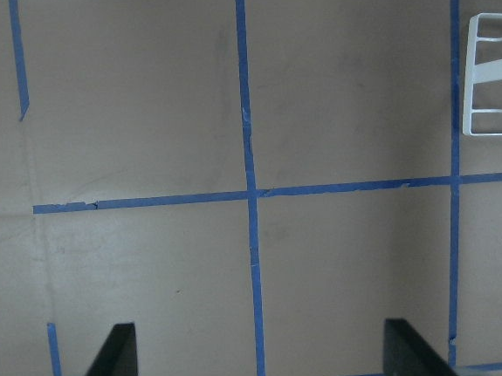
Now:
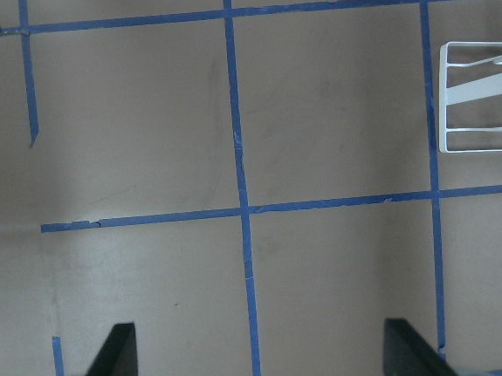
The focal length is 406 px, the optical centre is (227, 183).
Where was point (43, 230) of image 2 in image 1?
[35, 211]
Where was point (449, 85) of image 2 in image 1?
[477, 62]
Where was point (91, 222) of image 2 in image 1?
[87, 203]
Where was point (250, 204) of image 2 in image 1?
[258, 187]
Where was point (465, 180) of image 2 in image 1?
[488, 165]
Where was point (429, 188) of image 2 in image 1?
[449, 173]
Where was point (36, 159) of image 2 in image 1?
[26, 134]
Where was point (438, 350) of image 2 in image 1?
[448, 342]
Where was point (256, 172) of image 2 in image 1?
[265, 152]
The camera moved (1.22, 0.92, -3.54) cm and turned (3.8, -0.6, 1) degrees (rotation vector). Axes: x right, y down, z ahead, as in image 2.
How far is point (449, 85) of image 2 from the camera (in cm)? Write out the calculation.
Same point in image 1: (477, 62)
Lens distortion: small
With the camera's turn undone = (477, 62) rotated by (-3.8, 0.6, -1) degrees = (477, 86)
Disparity in x = 477 − 449 = 28 px
Pixels from centre = 477 − 227 = 250 px
Depth = (focal length × move right − pixels from centre × move ahead) / disparity = (406 × 1.22 − 250 × (-3.54)) / 28 = (495.32 − (-885)) / 28 = 1380.32 / 28 = 49.3 cm
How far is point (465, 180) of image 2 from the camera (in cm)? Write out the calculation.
Same point in image 1: (488, 165)
Lens distortion: small
With the camera's turn undone = (488, 165) rotated by (-3.8, 0.6, -1) degrees = (494, 187)
Disparity in x = 494 − 465 = 29 px
Pixels from centre = 494 − 227 = 267 px
Depth = (focal length × move right − pixels from centre × move ahead) / disparity = (406 × 1.22 − 267 × (-3.54)) / 29 = (495.32 − (-945.18)) / 29 = 1440.5 / 29 = 49.7 cm
